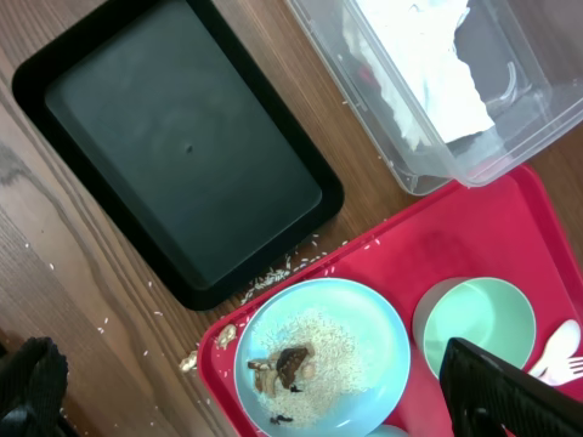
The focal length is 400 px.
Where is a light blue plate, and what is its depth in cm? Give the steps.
Location: (347, 301)
Endpoints: (236, 357), (409, 357)
Size in the image = 409 - 236 = 173 px
Real size ~ 18.6 cm
Depth = focal length * real size / size in the image = 400 * 18.6 / 173 = 43.0 cm
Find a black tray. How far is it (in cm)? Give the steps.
Location: (151, 102)
Endpoints: (99, 201), (262, 74)
Size in the image = sqrt((262 - 99)**2 + (201 - 74)**2) = 207 px
Real size ~ 20.6 cm
Depth = focal length * real size / size in the image = 400 * 20.6 / 207 = 39.8 cm
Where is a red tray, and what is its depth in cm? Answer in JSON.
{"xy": [480, 231], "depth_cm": 43.3}
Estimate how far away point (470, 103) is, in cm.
40.0
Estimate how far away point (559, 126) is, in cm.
32.3
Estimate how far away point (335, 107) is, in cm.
40.5
